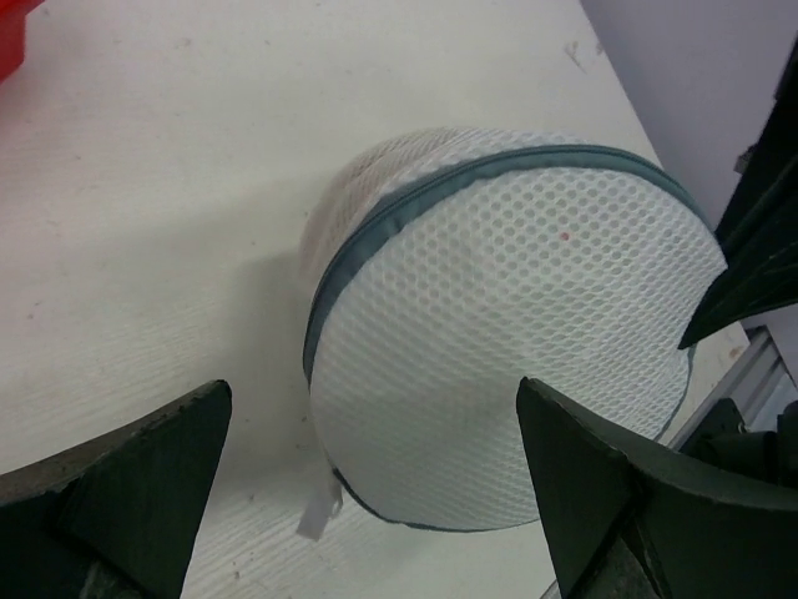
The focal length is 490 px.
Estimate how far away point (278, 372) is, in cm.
28.3
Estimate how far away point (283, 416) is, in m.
0.277
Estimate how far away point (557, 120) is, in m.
0.548
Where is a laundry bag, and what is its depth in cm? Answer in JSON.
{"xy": [475, 261], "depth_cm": 14.7}
